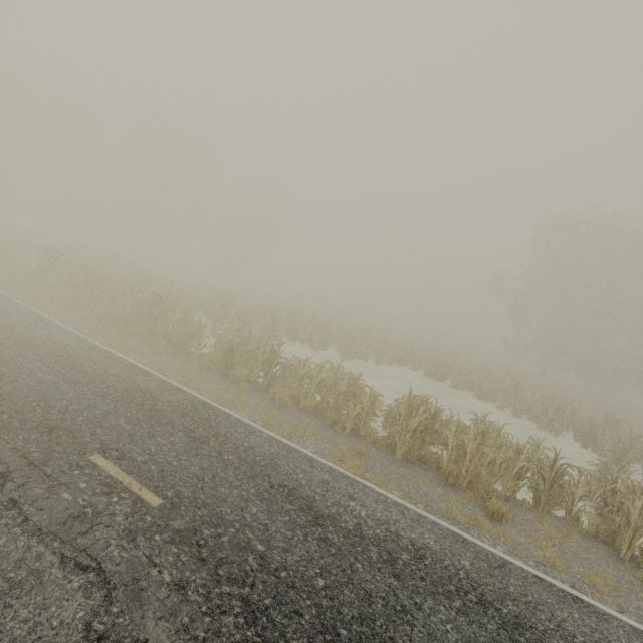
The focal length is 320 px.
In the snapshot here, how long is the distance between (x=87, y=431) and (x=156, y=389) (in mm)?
2677

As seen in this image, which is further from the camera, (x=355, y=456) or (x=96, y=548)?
(x=355, y=456)

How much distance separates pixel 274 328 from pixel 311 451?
41.8 ft

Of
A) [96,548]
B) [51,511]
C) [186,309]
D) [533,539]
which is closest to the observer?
[96,548]

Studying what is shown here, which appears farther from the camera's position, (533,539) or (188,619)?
(533,539)

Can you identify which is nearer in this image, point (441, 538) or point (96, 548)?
point (96, 548)

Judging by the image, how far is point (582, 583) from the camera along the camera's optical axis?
21.6 feet

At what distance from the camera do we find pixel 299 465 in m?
7.52

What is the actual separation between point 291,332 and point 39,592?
18.2m

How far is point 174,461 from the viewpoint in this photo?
638cm

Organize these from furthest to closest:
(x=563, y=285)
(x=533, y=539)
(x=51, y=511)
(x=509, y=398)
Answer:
(x=563, y=285), (x=509, y=398), (x=533, y=539), (x=51, y=511)

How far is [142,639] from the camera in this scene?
351 cm

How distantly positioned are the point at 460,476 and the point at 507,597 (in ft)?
11.2

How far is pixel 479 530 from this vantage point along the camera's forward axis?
7.31m

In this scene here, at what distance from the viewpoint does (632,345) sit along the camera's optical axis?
29125 millimetres

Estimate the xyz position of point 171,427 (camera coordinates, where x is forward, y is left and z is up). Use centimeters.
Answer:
(752, 351, -248)

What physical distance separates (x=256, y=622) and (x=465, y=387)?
20143mm
